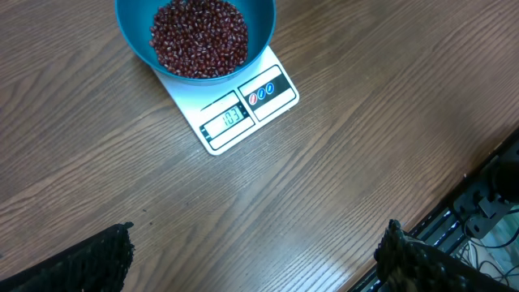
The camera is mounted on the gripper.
Input: Does the white scale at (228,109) appear on the left or right relative to the tool tip?
Output: For the white scale, it's left.
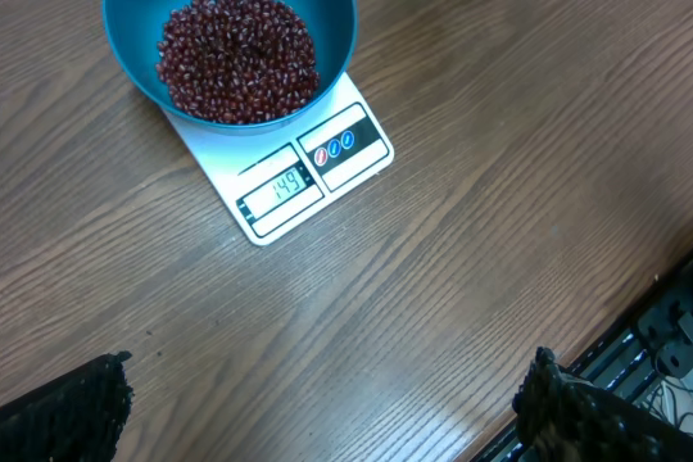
Input: Does the white scale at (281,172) appear on the left or right relative to the tool tip?
Output: For the white scale, it's left.
